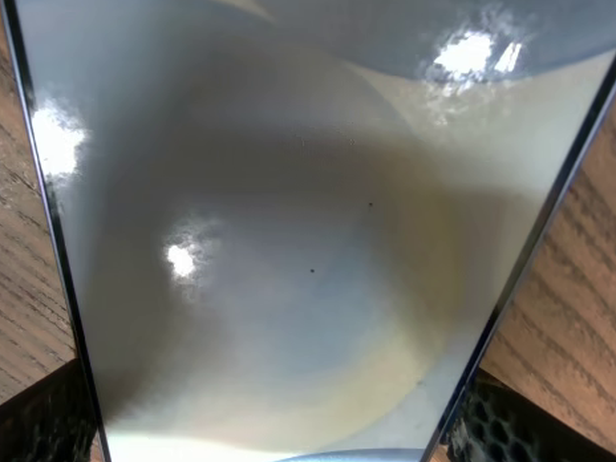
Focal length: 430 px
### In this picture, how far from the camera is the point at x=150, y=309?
3.0 inches

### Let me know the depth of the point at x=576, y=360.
3.8 inches

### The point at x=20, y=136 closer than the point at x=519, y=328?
yes

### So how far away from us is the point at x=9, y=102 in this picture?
2.4 inches

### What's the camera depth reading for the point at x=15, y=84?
2.4 inches

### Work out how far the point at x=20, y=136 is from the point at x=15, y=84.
0.3 inches

